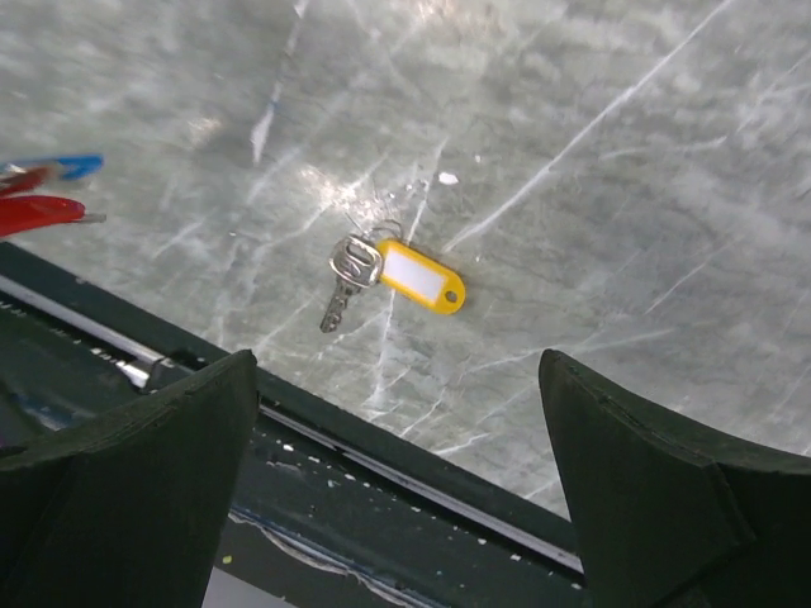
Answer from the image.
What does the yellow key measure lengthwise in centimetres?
About 4.2 cm

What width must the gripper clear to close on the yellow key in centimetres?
About 2.0 cm

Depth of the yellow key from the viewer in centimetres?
About 22.8 cm

